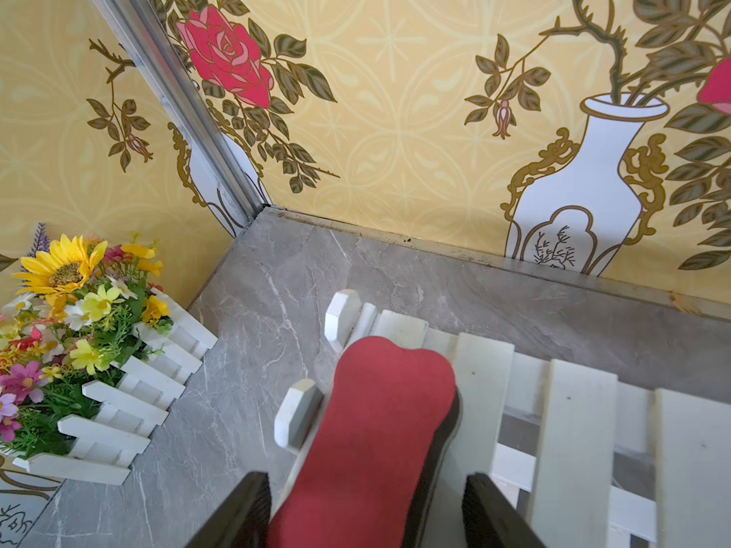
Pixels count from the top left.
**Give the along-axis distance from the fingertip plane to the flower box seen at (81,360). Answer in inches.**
Approx. 8in.

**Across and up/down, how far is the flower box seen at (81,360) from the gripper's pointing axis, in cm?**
Move 27cm to the left and 10cm down.

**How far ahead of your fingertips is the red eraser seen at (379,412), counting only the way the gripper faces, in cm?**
Roughly 1cm ahead of the tips.

